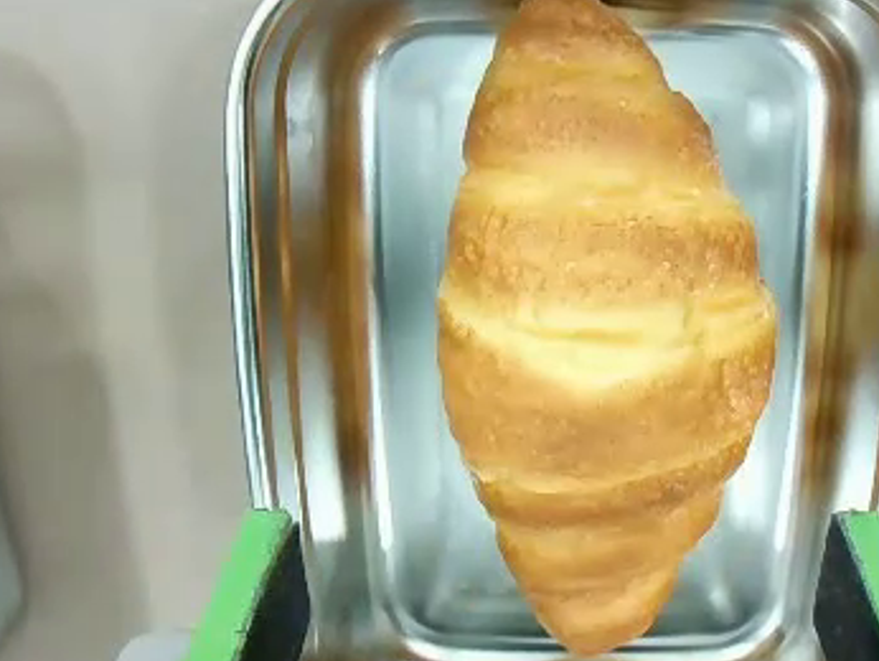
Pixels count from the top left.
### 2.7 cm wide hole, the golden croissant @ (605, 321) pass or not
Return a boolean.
False

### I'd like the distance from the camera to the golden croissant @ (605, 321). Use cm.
Its depth is about 16.0 cm.

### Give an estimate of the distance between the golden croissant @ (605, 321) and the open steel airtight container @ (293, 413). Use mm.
Approximately 63 mm.

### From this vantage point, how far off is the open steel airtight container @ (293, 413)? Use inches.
Its depth is about 6.7 in.

